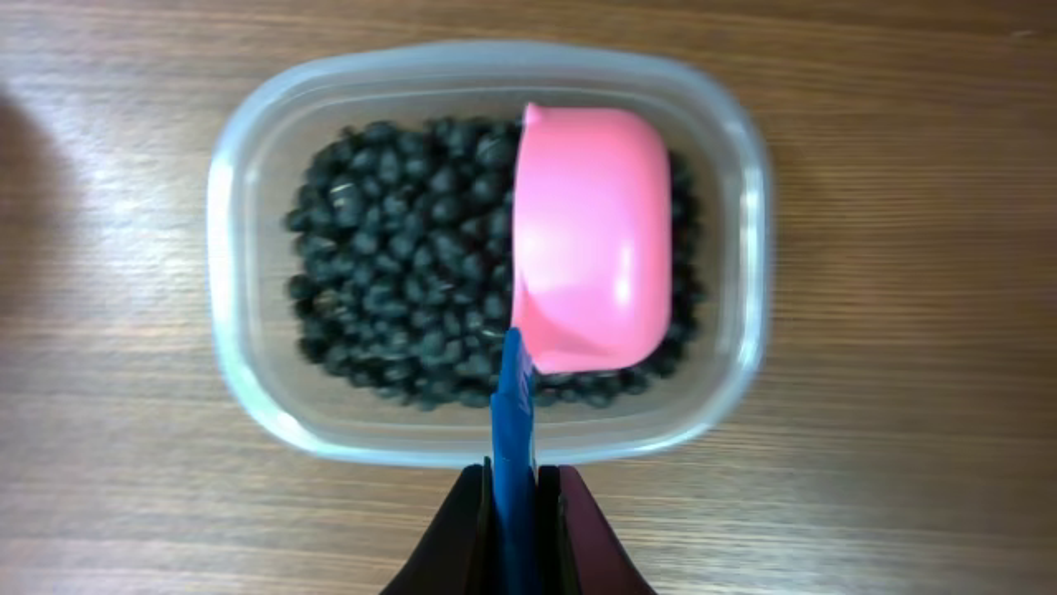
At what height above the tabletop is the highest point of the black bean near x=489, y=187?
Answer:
0.053 metres
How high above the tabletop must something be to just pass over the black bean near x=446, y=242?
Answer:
0.057 metres
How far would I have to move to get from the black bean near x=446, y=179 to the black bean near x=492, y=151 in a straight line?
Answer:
0.017 metres
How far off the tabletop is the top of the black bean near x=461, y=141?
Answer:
0.051 metres
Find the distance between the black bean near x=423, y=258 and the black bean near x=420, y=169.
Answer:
0.028 metres
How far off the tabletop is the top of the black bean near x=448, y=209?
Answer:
0.056 metres
